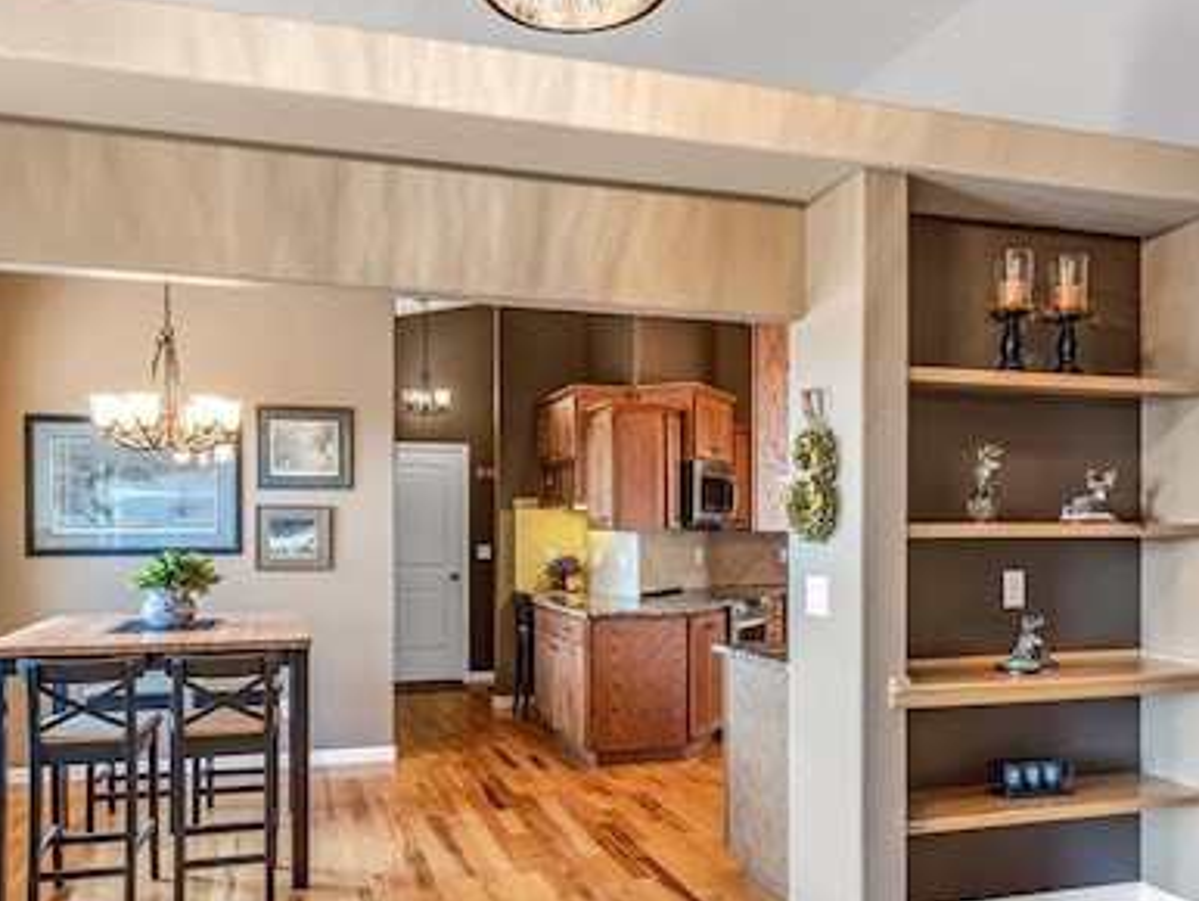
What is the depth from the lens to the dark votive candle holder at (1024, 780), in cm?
322.9
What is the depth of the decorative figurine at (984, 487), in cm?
327.9
